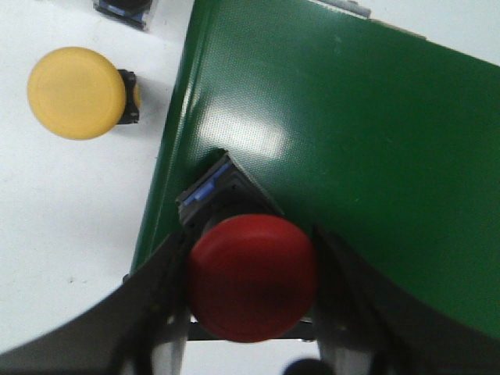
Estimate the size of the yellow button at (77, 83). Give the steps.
Actual size ≈ 3.8 cm
Edge pixels: (77, 47), (77, 138)
Size in pixels = 138 − 47 = 91 px
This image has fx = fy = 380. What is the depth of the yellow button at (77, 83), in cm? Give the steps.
Distance = focal length × actual size / size in pixels = 380 × 3.8 / 91 = 15.9 cm
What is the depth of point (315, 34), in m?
0.178
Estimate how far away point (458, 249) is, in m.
0.208
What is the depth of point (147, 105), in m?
0.235
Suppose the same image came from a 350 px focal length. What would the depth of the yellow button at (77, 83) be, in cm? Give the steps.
Distance = focal length × actual size / size in pixels = 350 × 3.8 / 91 = 14.6 cm
